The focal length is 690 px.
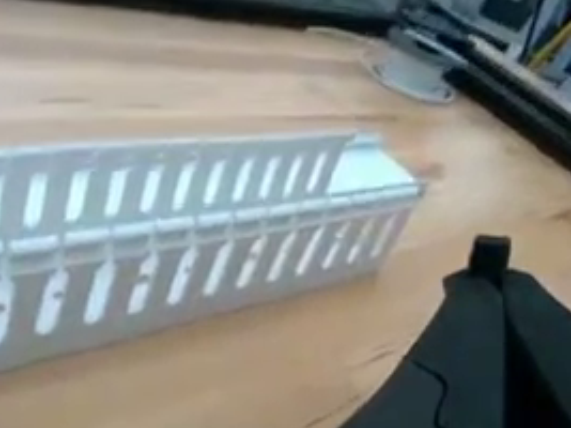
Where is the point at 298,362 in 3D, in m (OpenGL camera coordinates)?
(0.006, -0.056, -0.267)

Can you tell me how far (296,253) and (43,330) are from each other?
0.092m

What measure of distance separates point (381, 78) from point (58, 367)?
384 mm

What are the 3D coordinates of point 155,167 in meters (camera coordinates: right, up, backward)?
(-0.048, 0.018, -0.282)

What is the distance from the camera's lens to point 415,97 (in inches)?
21.45

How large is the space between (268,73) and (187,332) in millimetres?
272

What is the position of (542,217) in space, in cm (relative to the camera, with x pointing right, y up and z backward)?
(17.0, -0.3, -43.8)

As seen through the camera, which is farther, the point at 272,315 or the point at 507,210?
the point at 507,210

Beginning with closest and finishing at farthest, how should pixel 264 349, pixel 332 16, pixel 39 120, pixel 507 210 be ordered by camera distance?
pixel 264 349 → pixel 39 120 → pixel 507 210 → pixel 332 16

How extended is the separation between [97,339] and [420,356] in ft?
0.620

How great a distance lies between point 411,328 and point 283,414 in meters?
0.081

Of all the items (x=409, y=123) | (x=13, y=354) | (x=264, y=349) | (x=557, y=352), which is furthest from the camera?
(x=409, y=123)

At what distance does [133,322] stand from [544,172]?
35.8 cm

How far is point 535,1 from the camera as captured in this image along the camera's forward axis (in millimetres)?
2203

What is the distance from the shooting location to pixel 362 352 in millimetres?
282

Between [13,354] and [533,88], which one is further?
[533,88]

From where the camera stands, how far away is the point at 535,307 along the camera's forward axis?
0.282ft

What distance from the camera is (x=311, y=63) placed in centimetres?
54.0

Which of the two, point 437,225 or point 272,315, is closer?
point 272,315

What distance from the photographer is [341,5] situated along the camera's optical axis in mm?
637

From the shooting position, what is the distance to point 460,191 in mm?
431

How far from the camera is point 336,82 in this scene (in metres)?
0.521

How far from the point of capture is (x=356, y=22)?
0.632m
